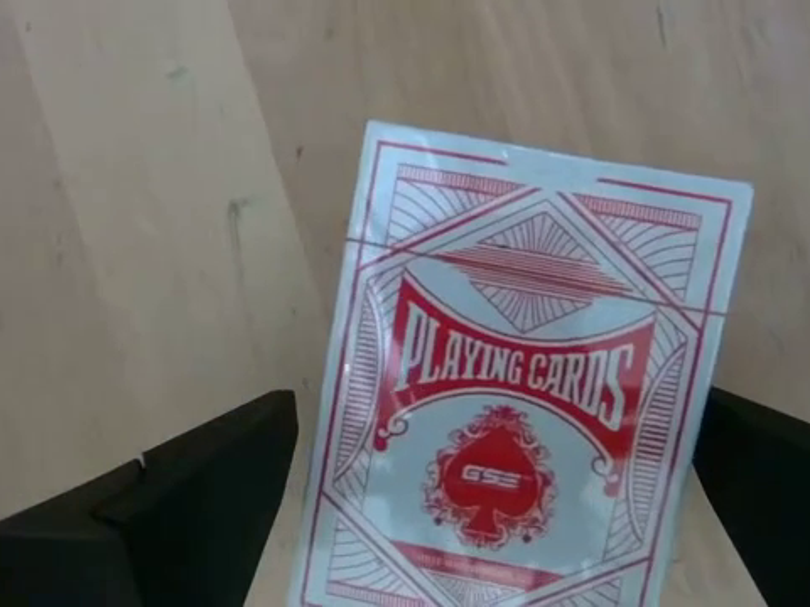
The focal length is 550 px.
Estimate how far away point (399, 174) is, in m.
0.092
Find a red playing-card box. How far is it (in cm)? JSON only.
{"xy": [540, 262], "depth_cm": 9.0}
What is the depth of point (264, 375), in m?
0.115
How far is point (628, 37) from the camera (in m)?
0.106
